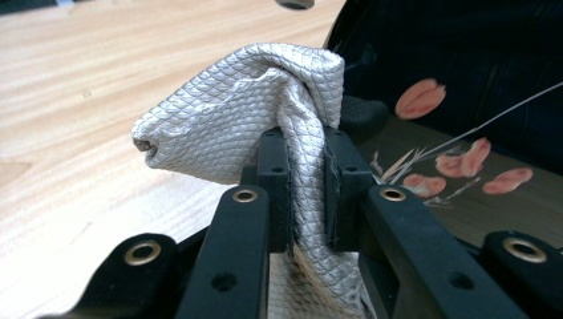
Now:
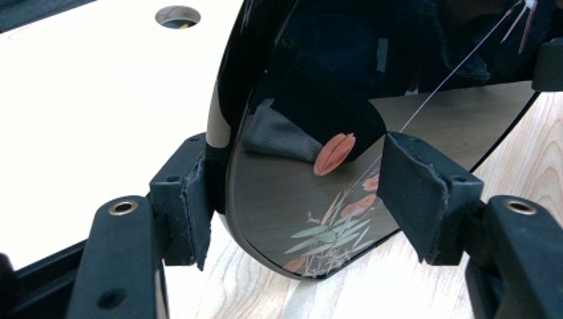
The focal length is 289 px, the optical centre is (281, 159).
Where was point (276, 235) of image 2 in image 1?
hidden
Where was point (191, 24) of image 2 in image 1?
[303, 8]
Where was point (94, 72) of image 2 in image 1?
[216, 32]
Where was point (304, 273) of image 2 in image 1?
hidden
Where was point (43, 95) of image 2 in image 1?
[173, 41]
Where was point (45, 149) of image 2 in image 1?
[167, 84]
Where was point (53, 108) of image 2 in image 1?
[179, 53]
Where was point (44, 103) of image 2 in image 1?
[173, 48]
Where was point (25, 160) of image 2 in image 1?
[152, 89]
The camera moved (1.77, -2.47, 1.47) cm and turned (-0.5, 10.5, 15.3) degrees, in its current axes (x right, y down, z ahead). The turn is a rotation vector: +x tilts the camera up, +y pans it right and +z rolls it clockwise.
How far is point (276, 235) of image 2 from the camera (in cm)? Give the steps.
In image 1: hidden, so can't triangulate
Depth by eye ~ 11.5 cm
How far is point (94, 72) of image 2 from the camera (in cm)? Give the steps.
In image 1: (216, 32)
Lens distortion: small
Corrected for the turn = (216, 32) rotated by (0.5, -10.5, -15.3) degrees = (122, 50)
Parallax in x = 122 - 94 = 28 px
Pixels from centre = 122 - 281 = -159 px
Depth = (focal length * move right - pixels from centre * move ahead) / parallax = (289 * 1.77 - (-159) * 1.47) / 28 = (511.53 - (-233.73)) / 28 = 745.26 / 28 = 26.6 cm
